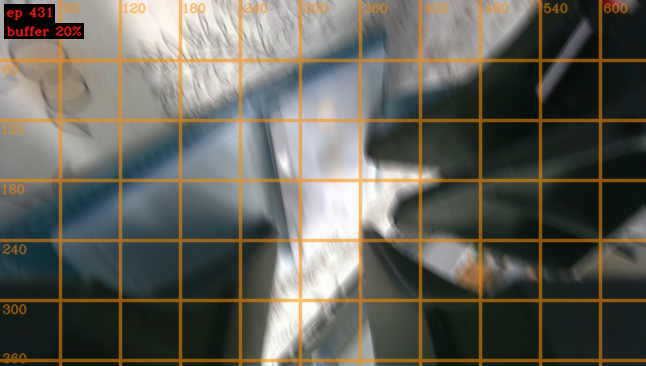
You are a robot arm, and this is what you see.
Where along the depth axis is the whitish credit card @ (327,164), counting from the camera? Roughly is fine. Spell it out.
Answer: Fifteen centimetres.
